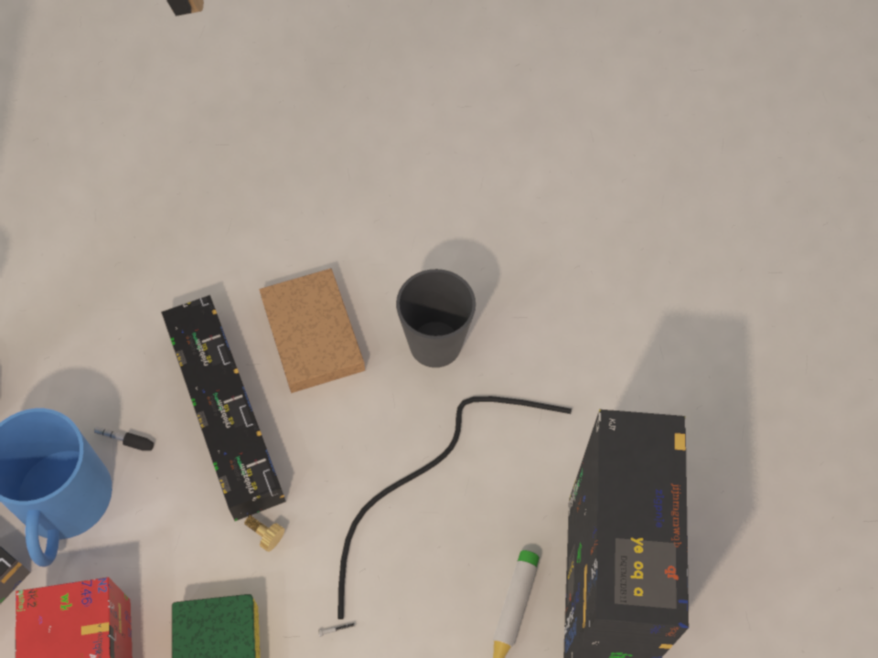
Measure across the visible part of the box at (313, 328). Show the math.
Real span ≈ 7.1 cm
Endpoints: (274, 341), (349, 318)
Span in pixels = √((349 − 274)² + (341 − 318)²) = 78 px
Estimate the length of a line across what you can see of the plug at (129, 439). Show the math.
Real span ≈ 5.7 cm
Endpoints: (94, 429), (152, 446)
Span in pixels = √((152 − 94)² + (446 − 429)²) = 60 px
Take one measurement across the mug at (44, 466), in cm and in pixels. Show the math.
Real span ≈ 11.9 cm
Endpoints: (15, 413), (80, 533)
Span in pixels = √((80 − 15)² + (533 − 413)²) = 136 px
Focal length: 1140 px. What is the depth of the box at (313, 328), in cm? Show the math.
Depth = focal length × real span ÷ span in pixels = 1140 × 7.1 ÷ 78 = 103.8 cm
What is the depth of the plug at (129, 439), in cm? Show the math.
Depth = focal length × real span ÷ span in pixels = 1140 × 5.7 ÷ 60 = 108.3 cm
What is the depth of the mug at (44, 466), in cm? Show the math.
Depth = focal length × real span ÷ span in pixels = 1140 × 11.9 ÷ 136 = 99.8 cm
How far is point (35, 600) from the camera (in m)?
0.886
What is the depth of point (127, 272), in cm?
110.5
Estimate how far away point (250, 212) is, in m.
1.138
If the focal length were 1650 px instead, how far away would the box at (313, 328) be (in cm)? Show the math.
Depth = focal length × real span ÷ span in pixels = 1650 × 7.1 ÷ 78 = 150.2 cm
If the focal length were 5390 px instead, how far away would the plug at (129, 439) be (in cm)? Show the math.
Depth = focal length × real span ÷ span in pixels = 5390 × 5.7 ÷ 60 = 512.0 cm
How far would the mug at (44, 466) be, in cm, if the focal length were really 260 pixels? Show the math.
Depth = focal length × real span ÷ span in pixels = 260 × 11.9 ÷ 136 = 22.8 cm
